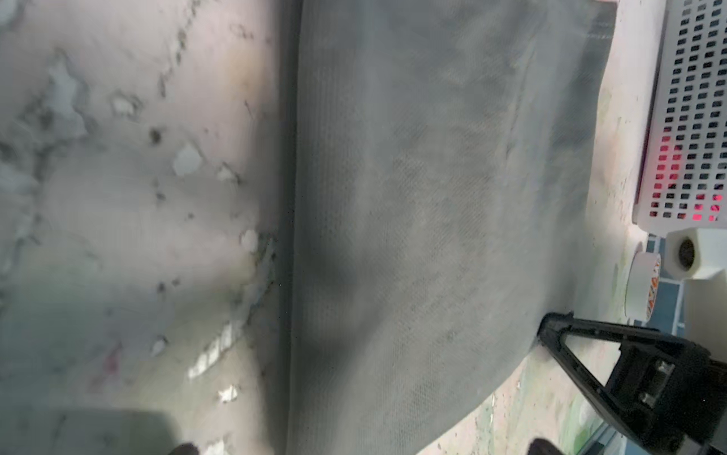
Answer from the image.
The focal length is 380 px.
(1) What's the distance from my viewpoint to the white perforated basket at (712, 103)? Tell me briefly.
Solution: Approximately 436 millimeters.
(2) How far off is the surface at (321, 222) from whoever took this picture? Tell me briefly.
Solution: Around 107 millimeters.
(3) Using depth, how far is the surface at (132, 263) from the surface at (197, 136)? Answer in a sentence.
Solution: That's roughly 31 millimeters.
